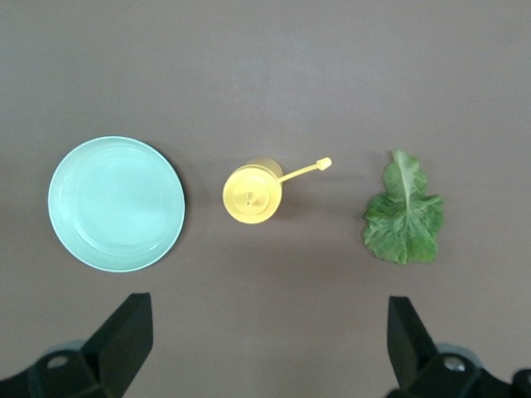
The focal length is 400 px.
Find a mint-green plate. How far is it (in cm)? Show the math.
Location: (116, 199)
Endpoints: (48, 204), (184, 204)
Span in pixels = 184 - 48 = 136 px
Physical span ≈ 19.7 cm
Depth = focal length · physical span / span in pixels = 400 · 19.7 / 136 = 57.9 cm
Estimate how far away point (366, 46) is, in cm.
57.9
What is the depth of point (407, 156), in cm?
58.2
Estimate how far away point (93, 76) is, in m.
0.588
